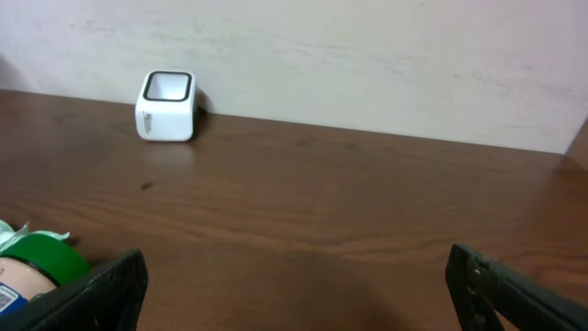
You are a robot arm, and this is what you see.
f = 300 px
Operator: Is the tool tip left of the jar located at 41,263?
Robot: no
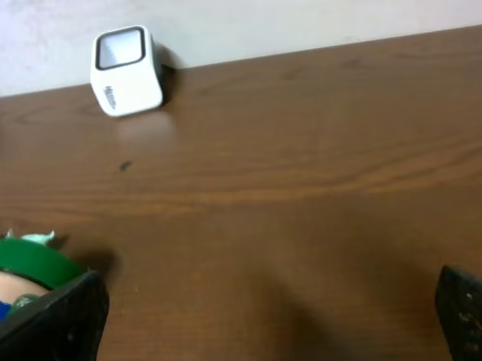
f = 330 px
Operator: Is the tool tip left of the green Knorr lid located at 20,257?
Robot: no
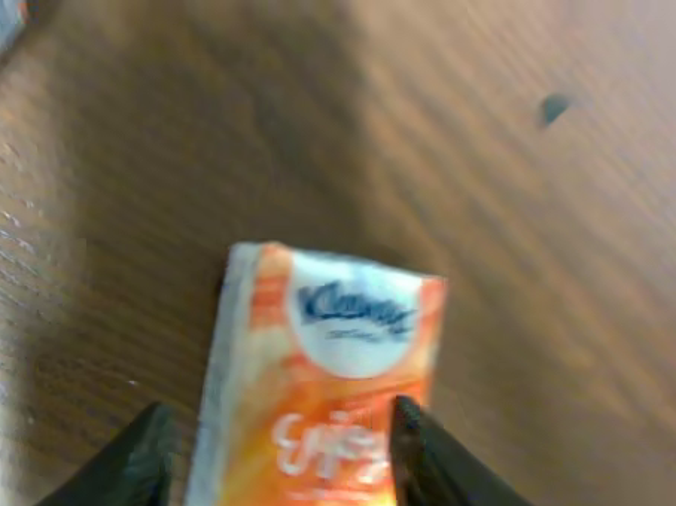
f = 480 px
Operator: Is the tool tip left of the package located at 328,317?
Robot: yes
